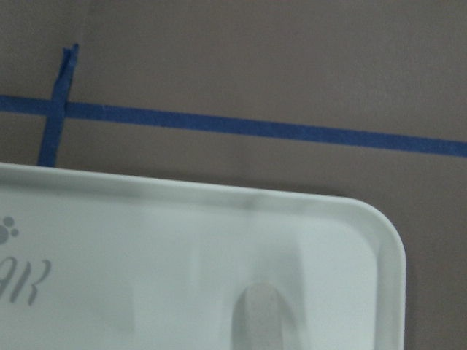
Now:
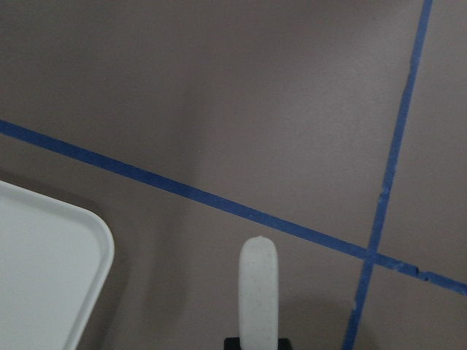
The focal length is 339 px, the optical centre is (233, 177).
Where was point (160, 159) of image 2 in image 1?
[395, 113]
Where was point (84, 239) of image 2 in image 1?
[342, 239]
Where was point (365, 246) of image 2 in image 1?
out of view
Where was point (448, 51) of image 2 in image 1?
out of view
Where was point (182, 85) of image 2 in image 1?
[388, 12]
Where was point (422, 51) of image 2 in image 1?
out of view
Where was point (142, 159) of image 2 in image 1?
[374, 118]
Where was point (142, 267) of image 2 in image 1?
[423, 259]
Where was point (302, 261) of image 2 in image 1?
out of view
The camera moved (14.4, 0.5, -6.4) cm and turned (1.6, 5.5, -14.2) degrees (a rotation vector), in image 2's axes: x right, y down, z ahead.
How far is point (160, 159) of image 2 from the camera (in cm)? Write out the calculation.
Same point in image 1: (395, 113)
Lens distortion: small
With the camera's turn undone = (395, 113) rotated by (-1.6, -5.5, 14.2) degrees = (365, 161)
Shift in x = 365 - 160 = 205 px
Pixels from centre = 365 - 233 = 132 px
Depth = (focal length * move right - pixels from centre * move ahead) / shift = (339 * 14.4 - 132 * (-6.4)) / 205 = (4881.6 - (-844.8)) / 205 = 5726.4 / 205 = 27.9 cm
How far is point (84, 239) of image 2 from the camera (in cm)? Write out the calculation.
Same point in image 1: (342, 239)
Lens distortion: small
With the camera's turn undone = (342, 239) rotated by (-1.6, -5.5, 14.2) degrees = (289, 268)
Shift in x = 289 - 84 = 205 px
Pixels from centre = 289 - 233 = 56 px
Depth = (focal length * move right - pixels from centre * move ahead) / shift = (339 * 14.4 - 56 * (-6.4)) / 205 = (4881.6 - (-358.4)) / 205 = 5240 / 205 = 25.6 cm
